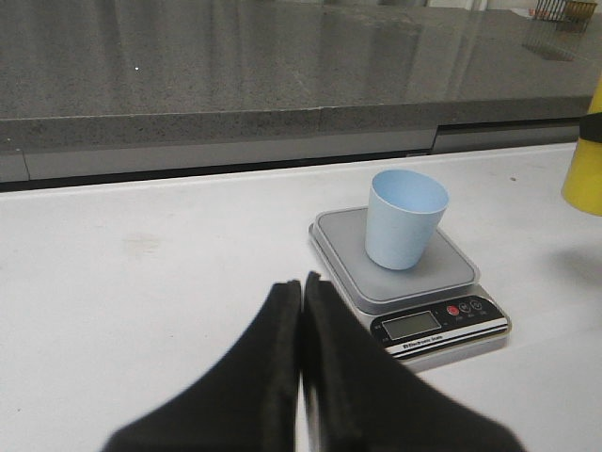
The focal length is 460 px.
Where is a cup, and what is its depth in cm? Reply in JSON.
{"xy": [408, 201], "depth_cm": 47.7}
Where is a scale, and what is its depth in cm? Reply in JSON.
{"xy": [429, 313], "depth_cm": 44.9}
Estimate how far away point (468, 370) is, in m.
0.426
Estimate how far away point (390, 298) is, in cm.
44.0
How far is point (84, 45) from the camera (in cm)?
73.2
